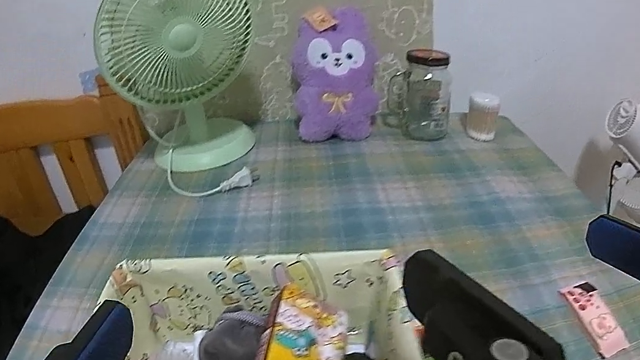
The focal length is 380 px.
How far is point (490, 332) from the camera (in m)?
0.07
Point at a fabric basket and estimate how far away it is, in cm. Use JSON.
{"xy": [178, 297], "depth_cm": 26.0}
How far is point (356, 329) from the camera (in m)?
0.27
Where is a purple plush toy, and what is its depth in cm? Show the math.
Position in the image: (335, 62)
Edges: (295, 76), (374, 72)
Size in the image = √((374 - 295)² + (76 - 72)²) = 79 px
Physical size ≈ 12.6 cm
Distance from the camera = focal length · physical size / size in the image = 380 · 12.6 / 79 = 60.6 cm
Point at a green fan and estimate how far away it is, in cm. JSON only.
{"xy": [175, 23], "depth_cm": 40.6}
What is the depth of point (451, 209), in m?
0.43
